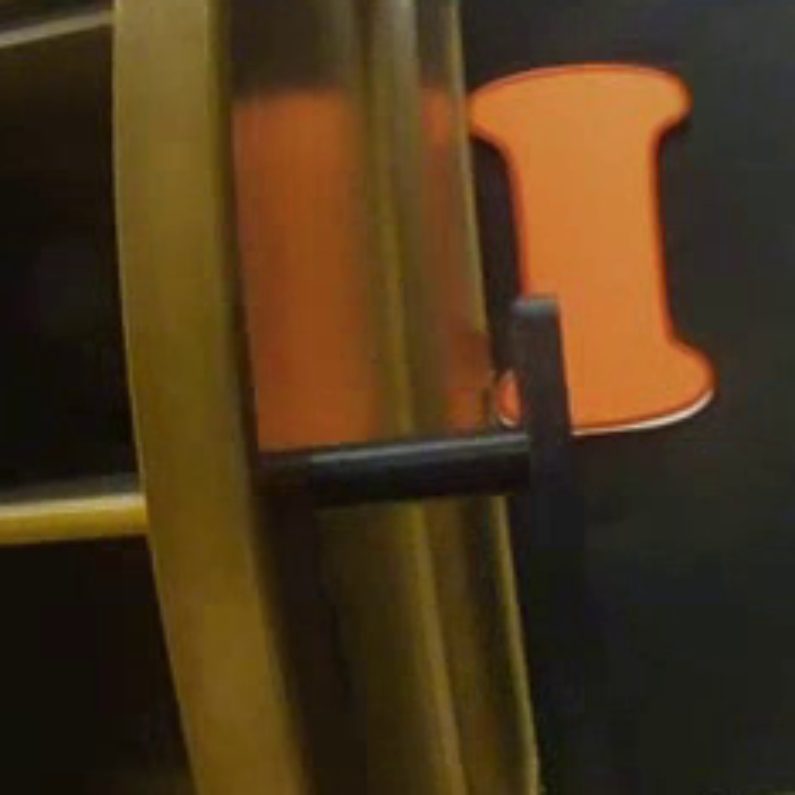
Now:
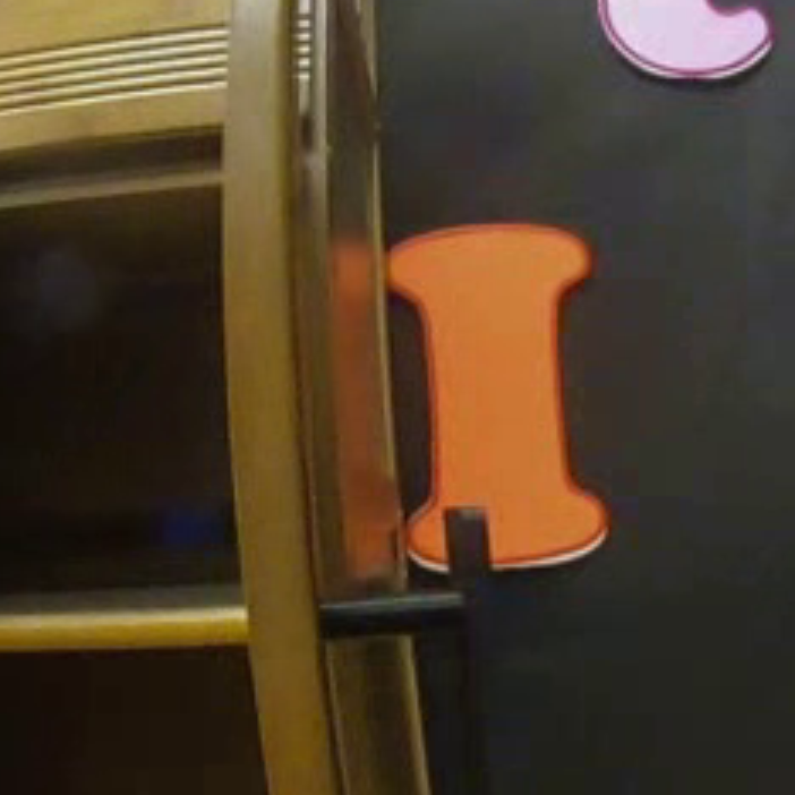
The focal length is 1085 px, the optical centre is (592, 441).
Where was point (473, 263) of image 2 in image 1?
[562, 106]
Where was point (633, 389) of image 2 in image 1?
[737, 239]
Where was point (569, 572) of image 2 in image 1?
[672, 435]
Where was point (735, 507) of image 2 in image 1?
out of view
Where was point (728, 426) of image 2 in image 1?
out of view
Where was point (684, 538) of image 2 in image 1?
out of view
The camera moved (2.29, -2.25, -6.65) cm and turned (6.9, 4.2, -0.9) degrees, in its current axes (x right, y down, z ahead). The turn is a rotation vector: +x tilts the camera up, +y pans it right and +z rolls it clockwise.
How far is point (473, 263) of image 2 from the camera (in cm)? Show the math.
In image 1: (562, 106)
Lens distortion: too large to triangulate
Depth ≈ 93.8 cm
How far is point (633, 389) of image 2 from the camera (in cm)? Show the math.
In image 1: (737, 239)
Lens distortion: too large to triangulate
Depth ≈ 96.8 cm
